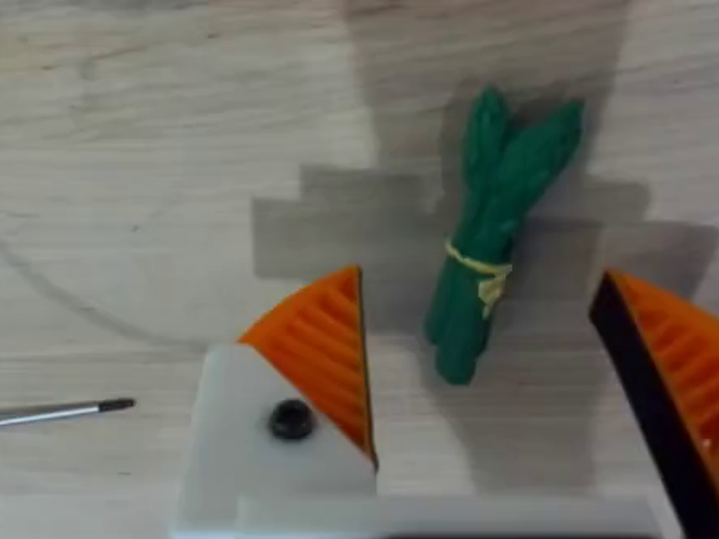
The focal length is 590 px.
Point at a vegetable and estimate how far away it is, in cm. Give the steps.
Pixel: (498, 228)
Opposite edges: (449, 381), (526, 124)
Apparent size = √((526 - 449)² + (381 - 124)²) = 268 px
True size ≈ 9.4 cm
Depth = focal length · true size / apparent size = 590 · 9.4 / 268 = 20.7 cm
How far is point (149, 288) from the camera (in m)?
0.243
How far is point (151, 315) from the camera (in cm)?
24.9
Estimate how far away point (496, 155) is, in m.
0.186
